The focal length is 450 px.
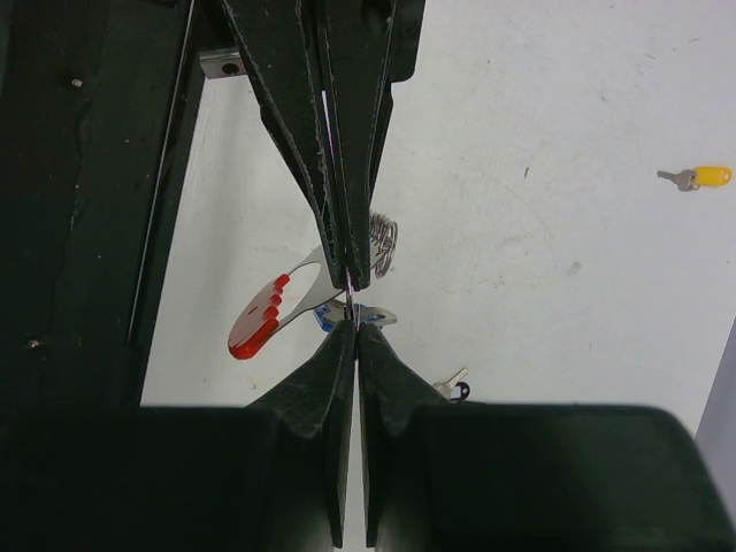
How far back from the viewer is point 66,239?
16.41 inches

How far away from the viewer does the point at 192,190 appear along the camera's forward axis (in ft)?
1.428

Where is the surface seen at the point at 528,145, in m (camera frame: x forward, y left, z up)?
(0.497, -0.180, 0.142)

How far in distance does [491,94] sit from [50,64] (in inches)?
16.52

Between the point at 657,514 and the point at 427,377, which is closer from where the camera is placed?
the point at 657,514

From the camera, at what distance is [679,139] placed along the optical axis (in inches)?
21.01

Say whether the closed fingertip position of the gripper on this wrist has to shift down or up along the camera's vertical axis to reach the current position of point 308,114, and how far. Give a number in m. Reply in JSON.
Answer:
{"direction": "up", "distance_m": 0.062}

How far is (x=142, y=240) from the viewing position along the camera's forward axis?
43.4 cm

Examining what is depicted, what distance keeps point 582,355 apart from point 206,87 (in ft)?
1.695

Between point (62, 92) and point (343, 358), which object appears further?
point (62, 92)

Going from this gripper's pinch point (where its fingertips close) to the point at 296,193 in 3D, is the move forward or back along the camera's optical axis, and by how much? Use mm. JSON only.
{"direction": "forward", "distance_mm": 305}

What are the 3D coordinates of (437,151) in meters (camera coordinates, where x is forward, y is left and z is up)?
(0.477, -0.076, 0.130)

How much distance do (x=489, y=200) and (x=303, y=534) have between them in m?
0.474

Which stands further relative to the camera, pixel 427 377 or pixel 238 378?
pixel 427 377

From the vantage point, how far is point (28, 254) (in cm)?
41.2

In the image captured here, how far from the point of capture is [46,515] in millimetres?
29

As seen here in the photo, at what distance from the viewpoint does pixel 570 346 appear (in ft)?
1.799

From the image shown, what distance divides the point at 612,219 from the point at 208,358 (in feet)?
1.581

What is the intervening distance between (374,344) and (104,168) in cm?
40.1

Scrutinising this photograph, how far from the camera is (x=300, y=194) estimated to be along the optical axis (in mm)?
455

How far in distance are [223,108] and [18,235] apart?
0.718ft

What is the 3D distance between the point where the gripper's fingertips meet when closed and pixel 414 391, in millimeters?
64

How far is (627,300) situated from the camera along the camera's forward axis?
1.819 ft

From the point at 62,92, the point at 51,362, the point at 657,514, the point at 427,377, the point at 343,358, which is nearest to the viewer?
the point at 657,514

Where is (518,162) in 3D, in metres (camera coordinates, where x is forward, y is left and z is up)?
(0.498, -0.168, 0.123)

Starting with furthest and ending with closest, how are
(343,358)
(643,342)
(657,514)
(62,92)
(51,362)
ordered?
(643,342)
(51,362)
(62,92)
(343,358)
(657,514)

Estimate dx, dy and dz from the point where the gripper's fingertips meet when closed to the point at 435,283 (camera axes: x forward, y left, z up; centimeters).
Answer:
(35.0, -8.0, 0.9)
